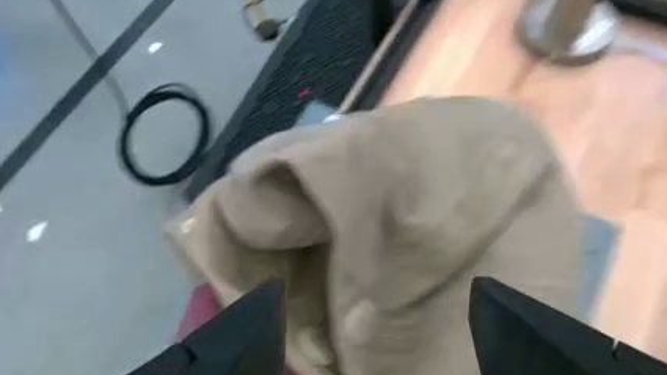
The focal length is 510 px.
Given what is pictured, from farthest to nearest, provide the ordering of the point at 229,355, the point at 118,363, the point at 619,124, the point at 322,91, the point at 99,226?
the point at 99,226, the point at 118,363, the point at 322,91, the point at 619,124, the point at 229,355

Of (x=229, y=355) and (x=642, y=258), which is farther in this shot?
(x=642, y=258)

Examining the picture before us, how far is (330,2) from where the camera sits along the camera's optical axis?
99.7 centimetres

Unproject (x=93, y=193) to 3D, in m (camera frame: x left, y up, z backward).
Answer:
(0.697, -0.019, -1.465)

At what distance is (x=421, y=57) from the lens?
554 mm

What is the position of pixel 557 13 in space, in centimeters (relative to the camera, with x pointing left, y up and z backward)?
(-23.0, 17.9, -52.8)

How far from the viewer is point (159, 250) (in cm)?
136.4

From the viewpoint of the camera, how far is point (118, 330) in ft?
4.14

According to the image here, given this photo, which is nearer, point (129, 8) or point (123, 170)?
point (123, 170)

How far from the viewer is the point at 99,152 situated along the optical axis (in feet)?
5.04

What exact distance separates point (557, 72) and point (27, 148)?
1.56 metres

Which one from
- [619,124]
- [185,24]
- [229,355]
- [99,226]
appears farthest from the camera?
[185,24]

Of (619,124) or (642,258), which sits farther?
(619,124)

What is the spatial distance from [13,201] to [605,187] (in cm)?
155.3

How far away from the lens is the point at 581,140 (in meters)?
0.50

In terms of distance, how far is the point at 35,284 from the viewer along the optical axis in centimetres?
133.6

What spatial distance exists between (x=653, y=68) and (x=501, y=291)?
550 mm

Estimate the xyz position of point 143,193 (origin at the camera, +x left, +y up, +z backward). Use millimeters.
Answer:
(546, -19, -1454)

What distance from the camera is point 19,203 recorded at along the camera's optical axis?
57.65 inches

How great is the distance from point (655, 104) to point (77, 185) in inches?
57.14

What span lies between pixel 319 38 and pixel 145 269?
0.79 meters

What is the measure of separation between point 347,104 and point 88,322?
1.08m

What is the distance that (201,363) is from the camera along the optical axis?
0.07 meters
